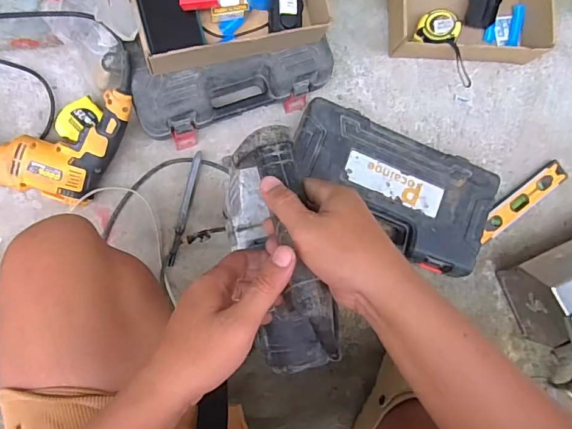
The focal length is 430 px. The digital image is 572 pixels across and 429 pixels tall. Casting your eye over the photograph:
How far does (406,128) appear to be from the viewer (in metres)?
0.817

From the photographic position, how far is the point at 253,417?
0.719 metres

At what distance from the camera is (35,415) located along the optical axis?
367 millimetres

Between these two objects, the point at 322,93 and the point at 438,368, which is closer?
the point at 438,368

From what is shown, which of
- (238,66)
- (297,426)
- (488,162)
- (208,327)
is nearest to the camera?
(208,327)

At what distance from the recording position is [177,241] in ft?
2.333

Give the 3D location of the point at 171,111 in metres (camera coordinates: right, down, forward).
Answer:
(-0.174, -0.154, 0.633)

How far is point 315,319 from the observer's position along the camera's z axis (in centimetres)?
38.6

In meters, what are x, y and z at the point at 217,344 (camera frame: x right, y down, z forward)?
(-0.048, 0.089, 0.297)

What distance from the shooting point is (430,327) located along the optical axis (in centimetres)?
29.8

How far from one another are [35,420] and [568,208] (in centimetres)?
89.8

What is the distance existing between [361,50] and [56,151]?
21.97 inches

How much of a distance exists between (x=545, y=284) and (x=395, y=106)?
37.6 centimetres

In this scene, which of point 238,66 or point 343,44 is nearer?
point 238,66

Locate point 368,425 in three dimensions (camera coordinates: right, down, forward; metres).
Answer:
(0.129, 0.340, 0.726)

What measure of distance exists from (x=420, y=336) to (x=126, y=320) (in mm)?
270

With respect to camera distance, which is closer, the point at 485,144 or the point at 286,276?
the point at 286,276

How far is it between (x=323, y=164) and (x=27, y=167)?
0.458 meters

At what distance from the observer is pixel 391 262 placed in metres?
0.314

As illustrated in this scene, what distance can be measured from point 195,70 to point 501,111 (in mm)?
575

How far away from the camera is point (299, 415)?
740mm

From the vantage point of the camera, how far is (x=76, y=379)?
379 millimetres

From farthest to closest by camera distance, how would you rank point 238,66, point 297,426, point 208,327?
point 297,426
point 238,66
point 208,327
